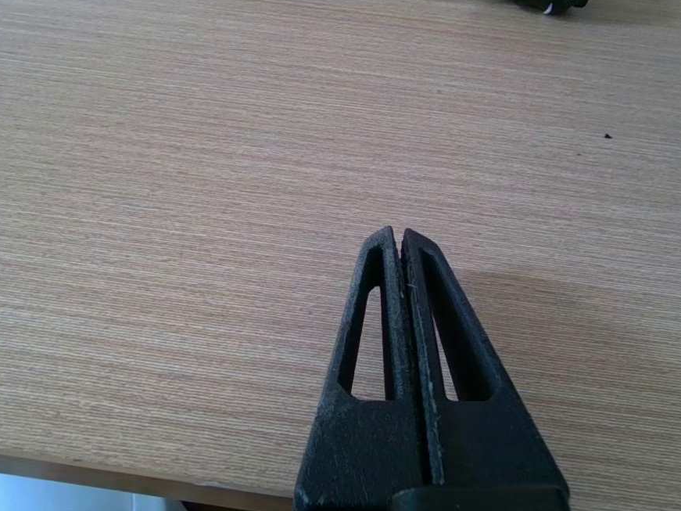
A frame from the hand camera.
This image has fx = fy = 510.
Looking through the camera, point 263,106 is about 6.9 inches away.
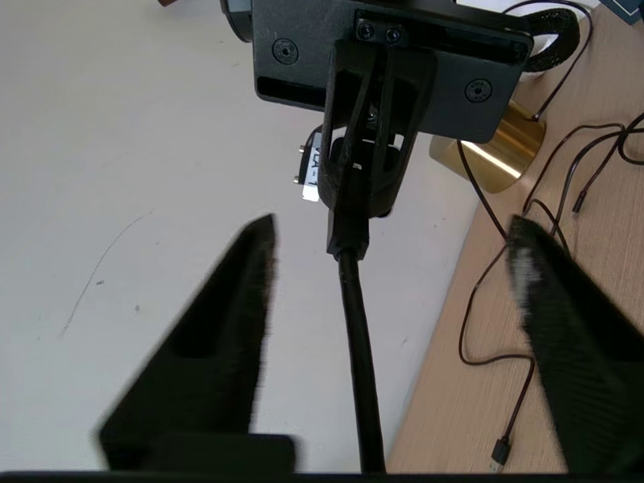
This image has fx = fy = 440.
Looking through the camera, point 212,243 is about 21.7 inches away.
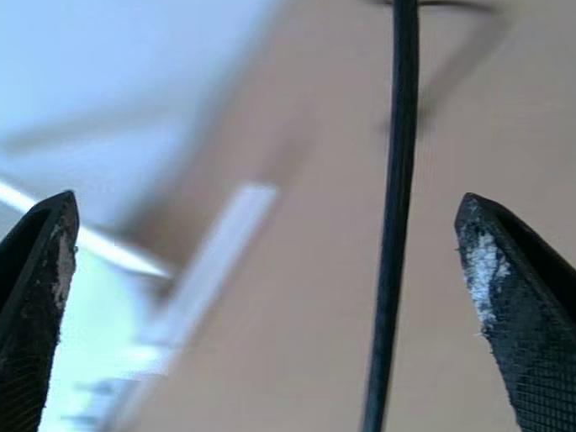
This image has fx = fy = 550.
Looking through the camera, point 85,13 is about 16.1 inches away.
